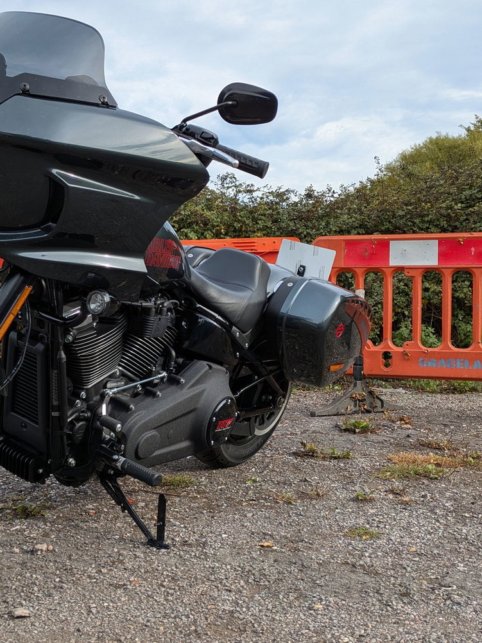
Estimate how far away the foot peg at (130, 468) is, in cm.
195.6
